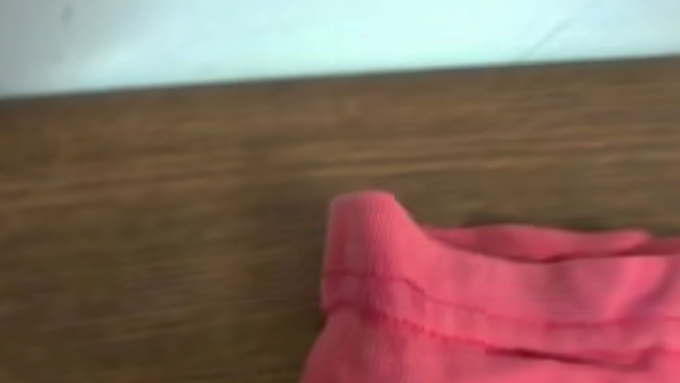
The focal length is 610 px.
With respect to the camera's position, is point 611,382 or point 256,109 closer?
point 611,382

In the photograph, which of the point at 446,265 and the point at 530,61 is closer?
the point at 446,265

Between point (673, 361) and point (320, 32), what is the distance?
0.10 m

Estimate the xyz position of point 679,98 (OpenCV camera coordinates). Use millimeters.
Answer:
(78, -21, 138)

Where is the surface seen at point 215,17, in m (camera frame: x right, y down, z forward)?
(-0.025, -0.035, 0.126)

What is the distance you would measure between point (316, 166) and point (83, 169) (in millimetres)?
47

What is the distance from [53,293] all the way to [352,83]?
0.07 m

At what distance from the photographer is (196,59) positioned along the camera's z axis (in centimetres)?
13.5

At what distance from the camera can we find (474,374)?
11.0 centimetres

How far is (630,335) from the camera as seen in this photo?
0.377 ft

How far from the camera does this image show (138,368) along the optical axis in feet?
0.36

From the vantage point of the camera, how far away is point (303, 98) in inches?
5.29

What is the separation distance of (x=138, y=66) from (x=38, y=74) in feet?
0.07

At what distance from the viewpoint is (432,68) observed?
0.457 feet

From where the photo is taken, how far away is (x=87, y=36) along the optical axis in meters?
0.13

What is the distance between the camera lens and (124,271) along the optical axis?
0.12 meters

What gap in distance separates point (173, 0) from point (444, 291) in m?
0.08

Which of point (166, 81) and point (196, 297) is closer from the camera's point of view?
point (196, 297)

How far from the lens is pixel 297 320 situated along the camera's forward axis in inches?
4.51

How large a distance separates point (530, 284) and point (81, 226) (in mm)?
88

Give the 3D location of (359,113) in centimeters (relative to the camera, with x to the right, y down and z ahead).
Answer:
(0.4, -1.7, 13.3)
